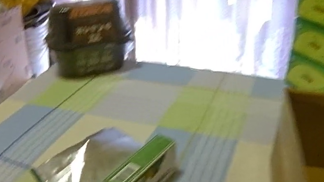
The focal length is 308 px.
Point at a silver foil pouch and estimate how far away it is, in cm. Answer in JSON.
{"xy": [73, 167], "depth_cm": 37.1}
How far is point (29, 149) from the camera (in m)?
0.493
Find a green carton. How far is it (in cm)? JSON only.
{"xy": [141, 173], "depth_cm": 36.6}
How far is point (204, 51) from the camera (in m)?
1.579
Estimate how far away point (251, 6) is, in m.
1.370
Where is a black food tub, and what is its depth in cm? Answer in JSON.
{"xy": [88, 39], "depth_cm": 65.9}
